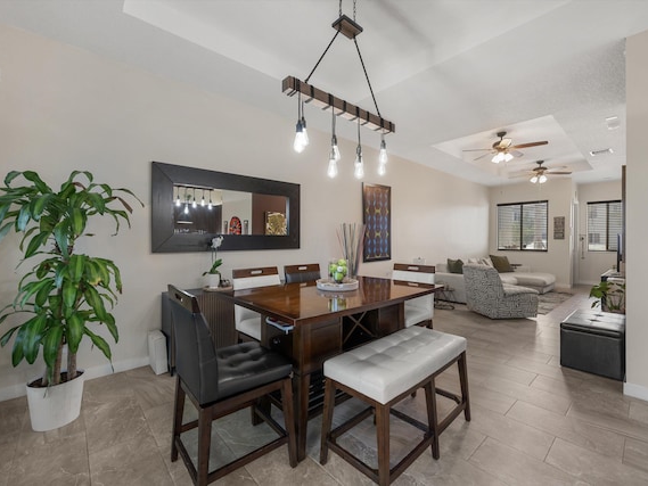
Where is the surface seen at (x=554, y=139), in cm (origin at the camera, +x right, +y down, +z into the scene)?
(400, -181, 539)

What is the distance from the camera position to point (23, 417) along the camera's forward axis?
2.07 metres

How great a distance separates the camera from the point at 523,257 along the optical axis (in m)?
8.64

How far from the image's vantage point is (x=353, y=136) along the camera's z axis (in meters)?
4.74

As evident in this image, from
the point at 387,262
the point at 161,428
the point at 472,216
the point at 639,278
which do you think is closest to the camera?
the point at 161,428

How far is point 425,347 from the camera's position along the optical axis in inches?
73.0

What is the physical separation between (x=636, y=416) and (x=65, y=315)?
12.9 feet

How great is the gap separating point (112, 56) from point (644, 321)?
4.98 m

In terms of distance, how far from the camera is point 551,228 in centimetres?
809

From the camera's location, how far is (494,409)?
229cm

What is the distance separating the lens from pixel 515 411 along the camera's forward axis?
226 centimetres

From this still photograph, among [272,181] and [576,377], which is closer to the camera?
[576,377]

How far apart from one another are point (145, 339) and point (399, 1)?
3641mm

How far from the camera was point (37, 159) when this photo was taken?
7.82ft

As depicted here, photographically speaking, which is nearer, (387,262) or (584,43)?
(584,43)

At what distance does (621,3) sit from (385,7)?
5.18 ft

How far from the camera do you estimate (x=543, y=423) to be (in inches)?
83.2

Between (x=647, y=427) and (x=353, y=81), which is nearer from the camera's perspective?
(x=647, y=427)

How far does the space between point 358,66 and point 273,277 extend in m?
2.30

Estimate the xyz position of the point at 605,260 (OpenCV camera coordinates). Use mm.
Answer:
(7324, 442, 8094)

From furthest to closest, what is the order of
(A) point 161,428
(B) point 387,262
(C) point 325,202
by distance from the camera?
(B) point 387,262 > (C) point 325,202 > (A) point 161,428

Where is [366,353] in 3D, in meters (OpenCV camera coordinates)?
(0.24, 0.64, 1.77)

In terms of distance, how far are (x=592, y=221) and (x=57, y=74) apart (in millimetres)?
11185
